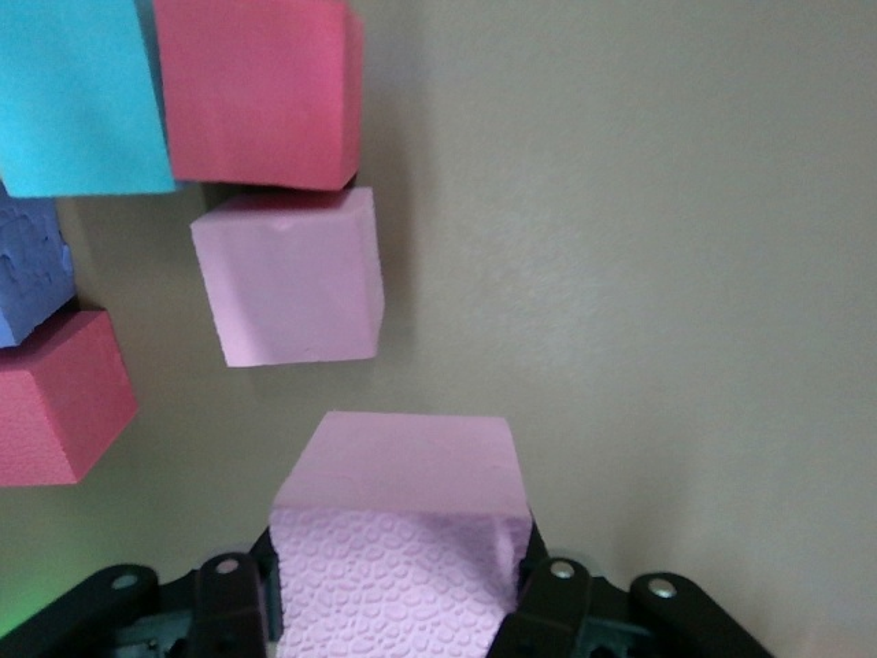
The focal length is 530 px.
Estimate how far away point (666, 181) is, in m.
0.250
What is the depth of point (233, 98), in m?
0.174
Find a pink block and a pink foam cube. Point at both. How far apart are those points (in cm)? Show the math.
Pink block: at (69, 403), depth ~ 23.6 cm
Pink foam cube: at (403, 524), depth ~ 12.1 cm
Gap across the image ~ 15.9 cm
Depth gap = 23.6 - 12.1 = 11.5 cm
Straight-line distance = sqrt(gap across the image**2 + depth gap**2) = sqrt(15.9**2 + 11.5**2) = 19.6 cm
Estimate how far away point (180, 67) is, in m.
0.170
